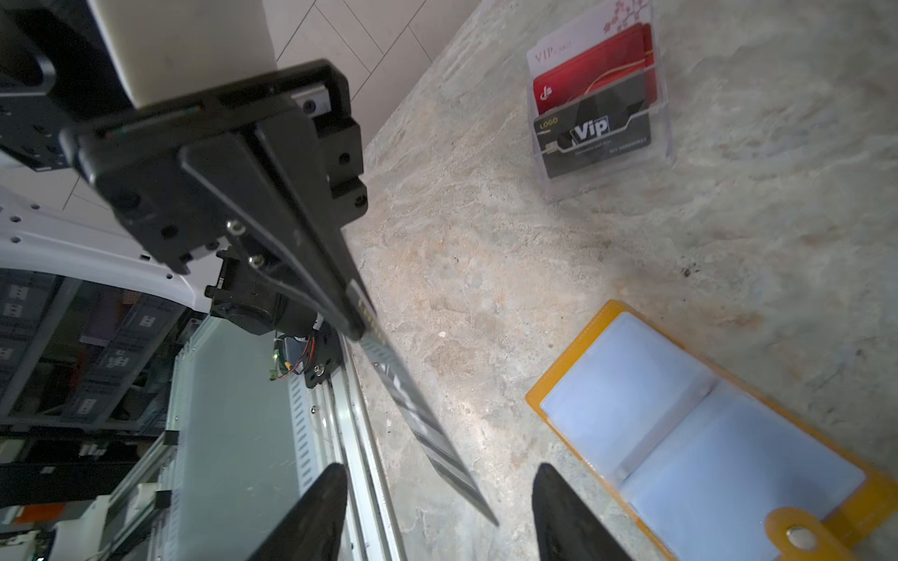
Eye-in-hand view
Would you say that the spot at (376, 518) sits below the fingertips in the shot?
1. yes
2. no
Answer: 1
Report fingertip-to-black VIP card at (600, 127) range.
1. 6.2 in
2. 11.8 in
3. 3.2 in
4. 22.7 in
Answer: 2
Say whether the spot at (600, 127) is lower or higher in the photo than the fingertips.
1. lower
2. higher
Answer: 2
